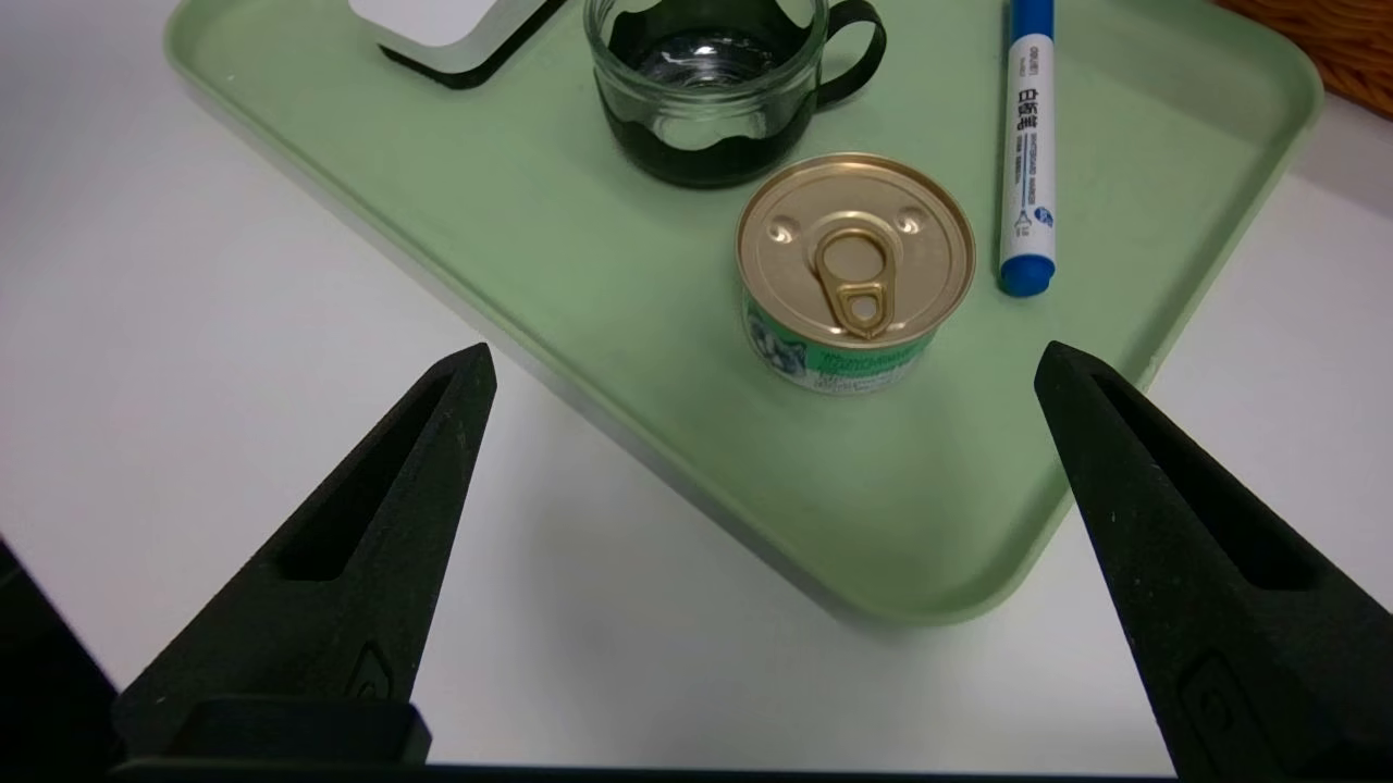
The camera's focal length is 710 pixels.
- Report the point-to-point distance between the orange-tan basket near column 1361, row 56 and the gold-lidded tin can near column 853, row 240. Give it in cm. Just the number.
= 20.6
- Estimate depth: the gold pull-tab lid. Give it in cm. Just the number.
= 19.1
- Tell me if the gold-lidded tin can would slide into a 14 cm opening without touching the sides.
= yes
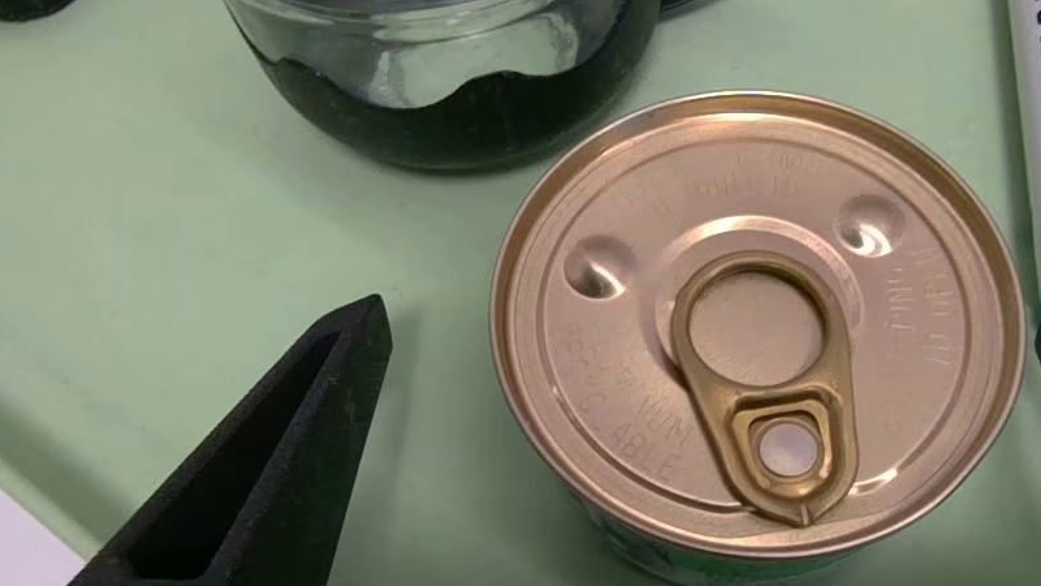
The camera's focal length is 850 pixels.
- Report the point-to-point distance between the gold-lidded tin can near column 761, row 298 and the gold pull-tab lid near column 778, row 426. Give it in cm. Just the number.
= 1.8
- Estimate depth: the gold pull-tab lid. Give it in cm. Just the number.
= 10.0
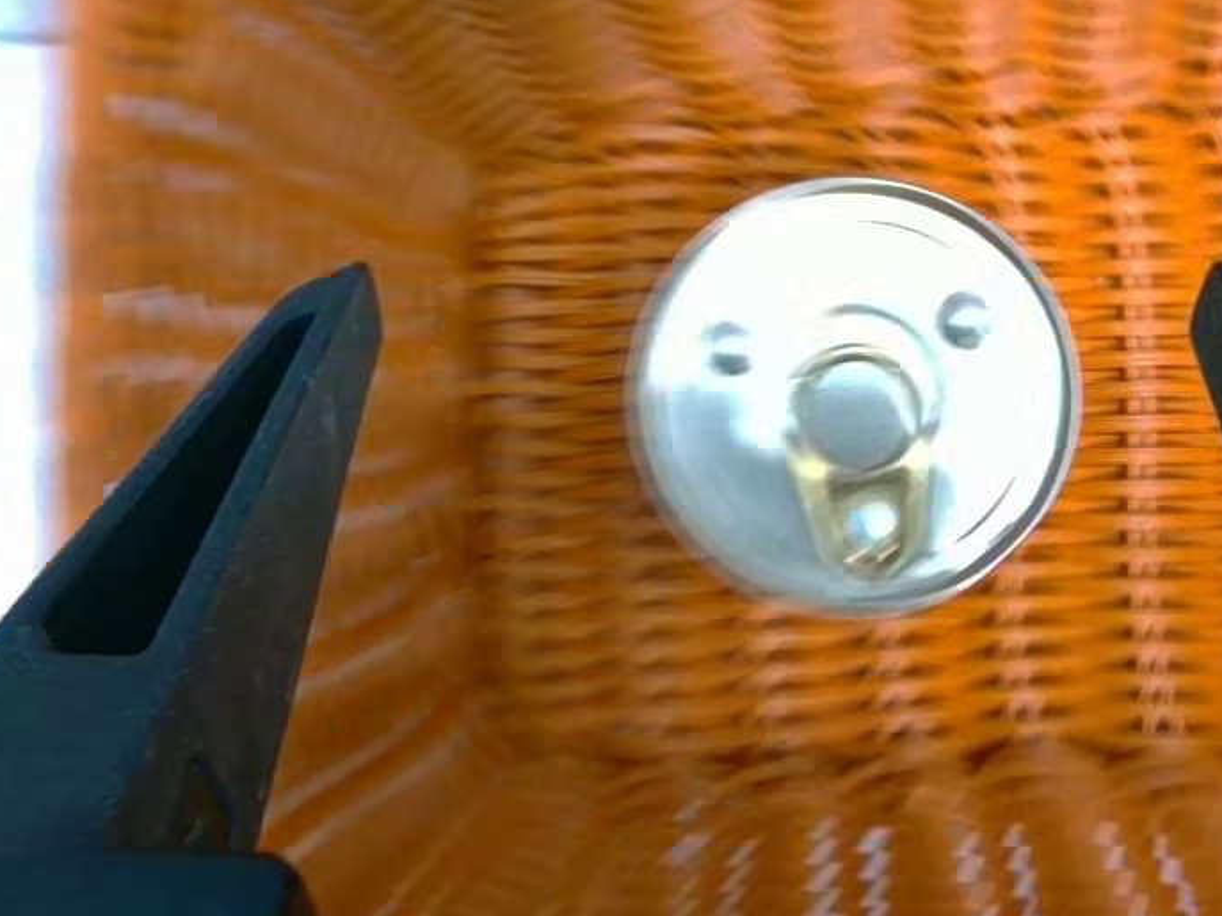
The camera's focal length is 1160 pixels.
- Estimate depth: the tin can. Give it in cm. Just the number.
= 18.6
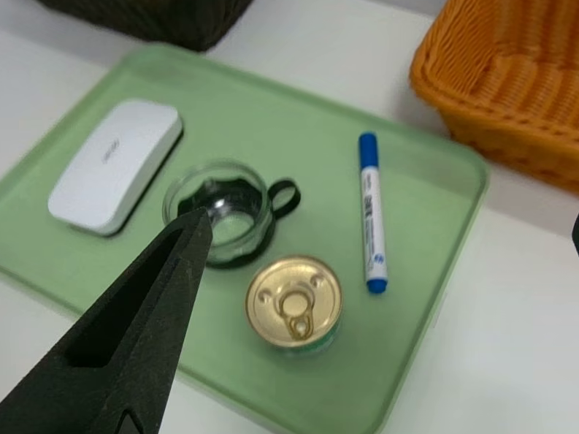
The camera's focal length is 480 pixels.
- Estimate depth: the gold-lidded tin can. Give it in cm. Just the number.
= 32.2
